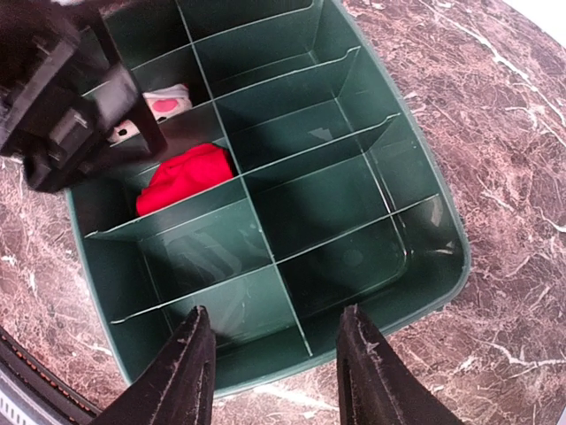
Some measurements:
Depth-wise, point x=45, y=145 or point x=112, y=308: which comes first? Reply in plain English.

Point x=45, y=145 is closest.

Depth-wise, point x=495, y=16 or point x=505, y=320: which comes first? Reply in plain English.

Point x=505, y=320 is closest.

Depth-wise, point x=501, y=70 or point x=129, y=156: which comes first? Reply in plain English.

Point x=129, y=156 is closest.

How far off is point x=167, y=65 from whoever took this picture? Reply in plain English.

That's 8.5 inches.

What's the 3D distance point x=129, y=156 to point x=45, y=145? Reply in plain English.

approx 2.2 inches

